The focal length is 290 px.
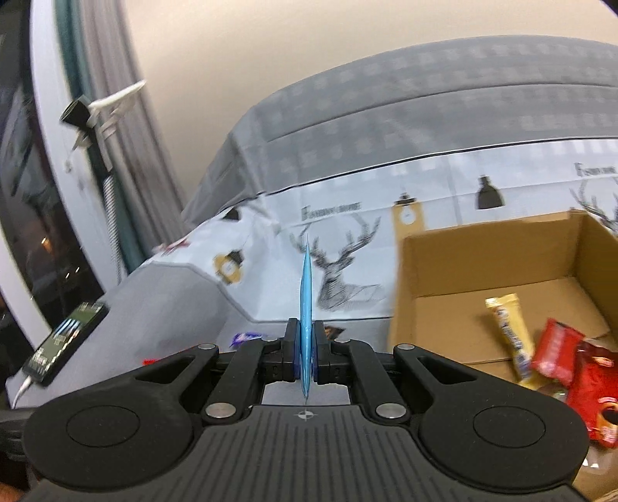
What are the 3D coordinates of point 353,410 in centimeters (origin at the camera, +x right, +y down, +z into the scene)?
(1.0, 3.4, 5.7)

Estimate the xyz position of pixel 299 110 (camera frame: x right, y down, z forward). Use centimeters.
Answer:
(-2.1, -33.6, 59.3)

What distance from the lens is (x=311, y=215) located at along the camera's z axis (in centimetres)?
60.8

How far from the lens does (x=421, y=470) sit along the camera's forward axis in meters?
0.038

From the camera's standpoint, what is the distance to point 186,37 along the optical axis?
718 mm

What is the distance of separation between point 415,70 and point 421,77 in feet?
0.074

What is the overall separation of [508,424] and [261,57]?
93.2cm

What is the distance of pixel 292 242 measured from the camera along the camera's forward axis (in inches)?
24.44

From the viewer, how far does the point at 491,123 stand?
0.439m

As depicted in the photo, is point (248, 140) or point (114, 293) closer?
point (114, 293)

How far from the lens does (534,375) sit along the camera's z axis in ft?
0.650

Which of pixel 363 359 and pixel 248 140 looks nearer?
pixel 363 359

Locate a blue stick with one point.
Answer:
(306, 301)

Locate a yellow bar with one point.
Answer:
[510, 331]

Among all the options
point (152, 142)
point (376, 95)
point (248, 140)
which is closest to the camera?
point (376, 95)

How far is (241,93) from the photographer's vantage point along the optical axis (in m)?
0.775

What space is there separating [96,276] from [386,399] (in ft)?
4.023

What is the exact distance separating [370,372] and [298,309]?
17.39 inches

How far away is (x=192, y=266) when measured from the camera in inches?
18.25
